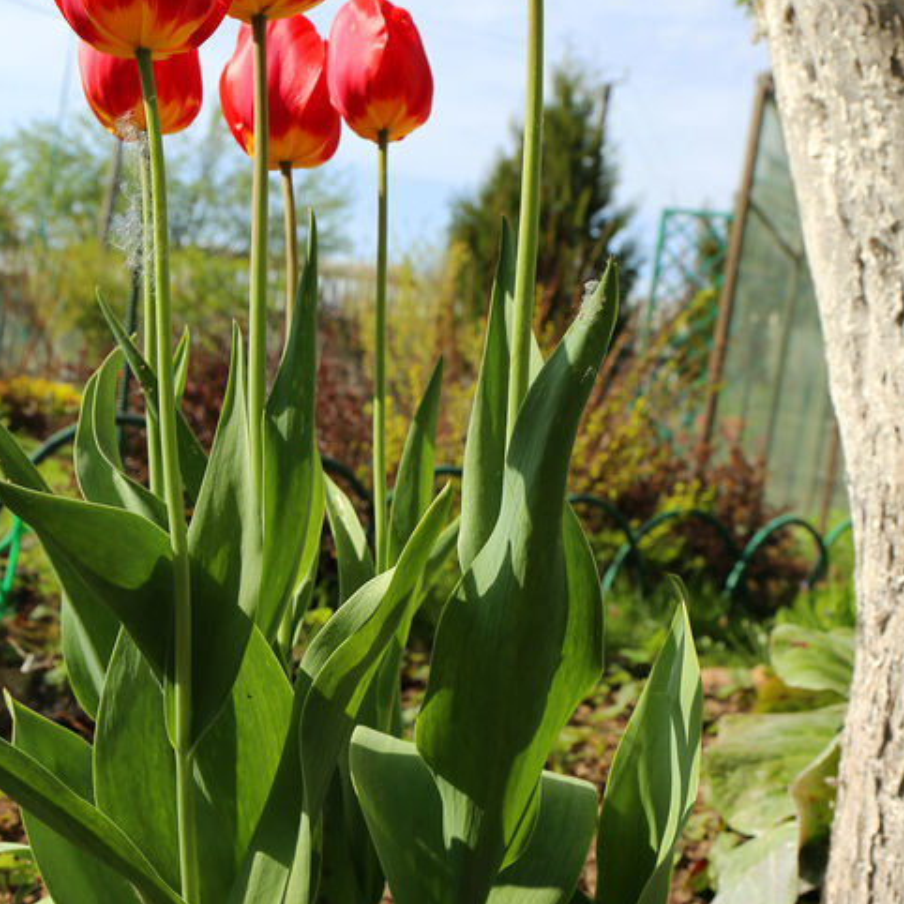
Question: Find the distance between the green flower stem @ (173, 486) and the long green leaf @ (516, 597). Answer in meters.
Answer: 0.106 meters

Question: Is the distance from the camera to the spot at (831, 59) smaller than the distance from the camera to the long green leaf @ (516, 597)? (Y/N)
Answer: N

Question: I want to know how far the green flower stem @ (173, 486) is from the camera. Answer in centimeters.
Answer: 52.4 centimeters

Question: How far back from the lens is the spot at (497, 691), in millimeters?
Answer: 527 millimeters

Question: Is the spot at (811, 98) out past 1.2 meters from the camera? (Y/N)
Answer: N

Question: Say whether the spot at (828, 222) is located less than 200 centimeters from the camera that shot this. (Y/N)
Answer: Y

